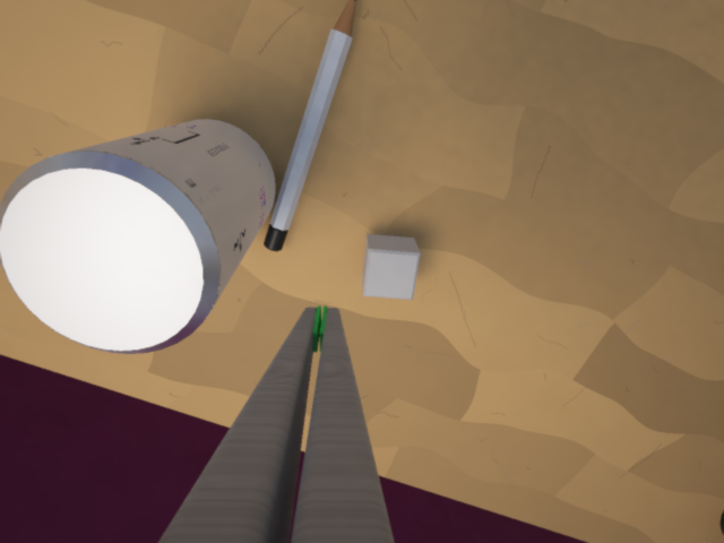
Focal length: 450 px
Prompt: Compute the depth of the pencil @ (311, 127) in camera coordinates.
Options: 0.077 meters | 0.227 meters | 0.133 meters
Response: 0.227 meters

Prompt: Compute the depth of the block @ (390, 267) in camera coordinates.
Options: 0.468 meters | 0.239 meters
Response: 0.239 meters

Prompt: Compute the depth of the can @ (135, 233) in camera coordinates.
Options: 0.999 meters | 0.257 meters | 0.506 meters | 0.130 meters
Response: 0.130 meters

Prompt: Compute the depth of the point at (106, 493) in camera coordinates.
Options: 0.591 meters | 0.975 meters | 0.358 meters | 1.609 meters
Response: 0.591 meters

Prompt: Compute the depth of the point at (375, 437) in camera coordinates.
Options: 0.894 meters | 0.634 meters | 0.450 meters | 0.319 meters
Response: 0.319 meters

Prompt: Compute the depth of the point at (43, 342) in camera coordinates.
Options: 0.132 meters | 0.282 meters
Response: 0.282 meters

